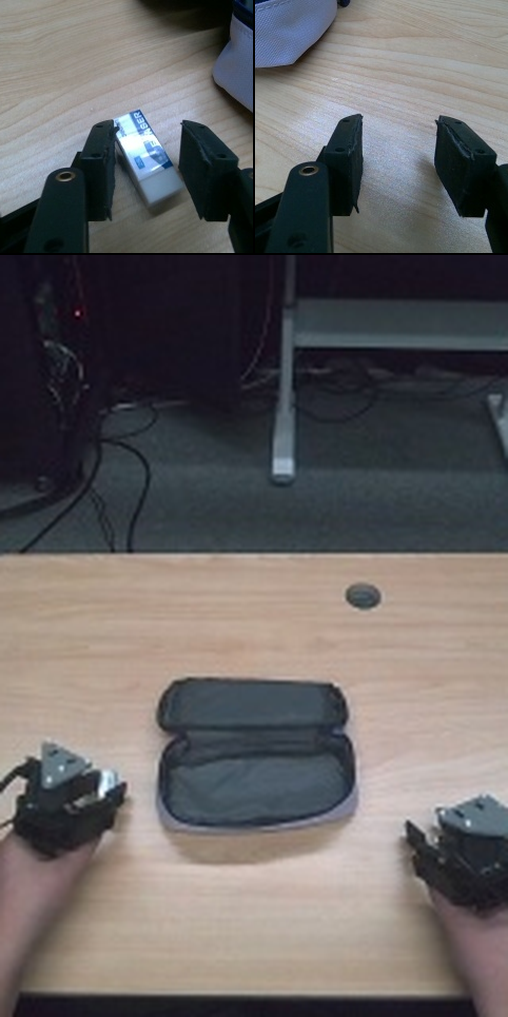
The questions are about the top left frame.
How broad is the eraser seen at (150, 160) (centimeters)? 1.7
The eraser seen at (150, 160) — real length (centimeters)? 4.0
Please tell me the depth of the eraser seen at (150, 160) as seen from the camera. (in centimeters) 10.1
